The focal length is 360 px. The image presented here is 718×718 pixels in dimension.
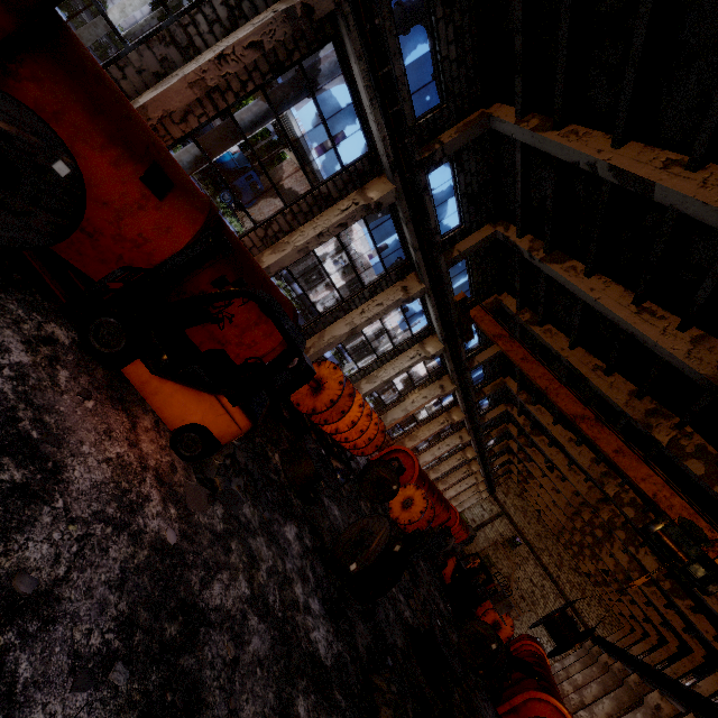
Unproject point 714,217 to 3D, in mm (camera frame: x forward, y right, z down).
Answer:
(6863, 6788, -2713)

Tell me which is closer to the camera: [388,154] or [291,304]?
[291,304]

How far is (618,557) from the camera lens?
82.3 ft

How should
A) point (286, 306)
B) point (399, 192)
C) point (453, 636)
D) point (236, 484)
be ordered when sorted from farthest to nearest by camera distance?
point (453, 636) > point (399, 192) > point (286, 306) > point (236, 484)

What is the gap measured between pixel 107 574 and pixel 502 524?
4904 cm

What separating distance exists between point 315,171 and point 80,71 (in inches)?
1023

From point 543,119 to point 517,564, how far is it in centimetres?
4600

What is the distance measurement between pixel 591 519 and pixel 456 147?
92.1 ft

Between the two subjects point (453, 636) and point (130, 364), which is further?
point (453, 636)

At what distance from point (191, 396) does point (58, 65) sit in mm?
4246

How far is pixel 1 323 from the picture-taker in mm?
3881

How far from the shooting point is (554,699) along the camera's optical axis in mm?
12836

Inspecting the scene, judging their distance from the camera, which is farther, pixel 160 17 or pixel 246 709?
pixel 160 17

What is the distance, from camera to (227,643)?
408cm

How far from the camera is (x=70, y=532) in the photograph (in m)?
3.22

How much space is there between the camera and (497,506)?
4534 centimetres

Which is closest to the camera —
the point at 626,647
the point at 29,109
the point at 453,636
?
the point at 29,109

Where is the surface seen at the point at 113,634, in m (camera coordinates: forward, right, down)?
(3.09, -2.11, 2.37)

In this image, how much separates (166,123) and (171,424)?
728 centimetres

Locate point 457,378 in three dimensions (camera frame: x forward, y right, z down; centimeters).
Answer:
(2064, 564, 113)

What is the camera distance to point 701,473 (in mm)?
11773

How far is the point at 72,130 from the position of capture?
14.7 ft

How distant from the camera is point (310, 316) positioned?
40156mm
